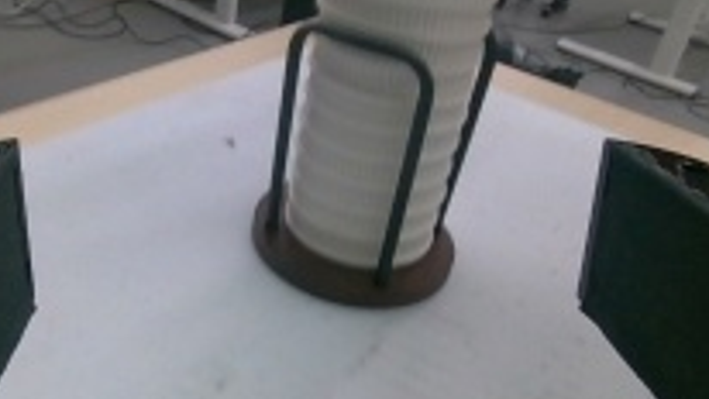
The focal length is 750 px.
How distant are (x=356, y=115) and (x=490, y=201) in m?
0.174

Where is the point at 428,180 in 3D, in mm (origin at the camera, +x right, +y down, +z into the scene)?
(33, -9, 360)

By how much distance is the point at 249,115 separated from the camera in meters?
0.520

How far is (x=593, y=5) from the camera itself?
11.720 feet

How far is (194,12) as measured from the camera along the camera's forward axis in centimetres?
246.8

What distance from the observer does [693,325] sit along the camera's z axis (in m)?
0.089

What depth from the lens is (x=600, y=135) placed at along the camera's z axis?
60.7 cm

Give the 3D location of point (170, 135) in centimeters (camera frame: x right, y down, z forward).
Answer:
(-12.0, -4.1, 47.3)

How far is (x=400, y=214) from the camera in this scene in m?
0.346

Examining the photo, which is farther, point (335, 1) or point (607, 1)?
point (607, 1)

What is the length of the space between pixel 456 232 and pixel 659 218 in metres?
0.352

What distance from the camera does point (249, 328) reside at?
338 mm

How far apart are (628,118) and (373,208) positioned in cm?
39.2

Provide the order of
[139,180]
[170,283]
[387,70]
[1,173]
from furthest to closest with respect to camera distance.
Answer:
[139,180]
[170,283]
[387,70]
[1,173]

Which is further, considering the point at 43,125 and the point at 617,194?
the point at 43,125

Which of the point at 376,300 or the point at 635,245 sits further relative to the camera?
the point at 376,300

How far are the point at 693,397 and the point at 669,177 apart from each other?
0.025m

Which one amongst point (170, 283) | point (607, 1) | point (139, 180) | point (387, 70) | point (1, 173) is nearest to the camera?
point (1, 173)

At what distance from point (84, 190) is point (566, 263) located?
0.896 feet

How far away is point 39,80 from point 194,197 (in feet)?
5.458

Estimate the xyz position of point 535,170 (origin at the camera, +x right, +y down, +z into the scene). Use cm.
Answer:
(12.0, -2.0, 53.4)

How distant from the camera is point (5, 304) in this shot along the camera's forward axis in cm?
8.8

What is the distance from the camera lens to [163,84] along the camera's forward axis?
537mm
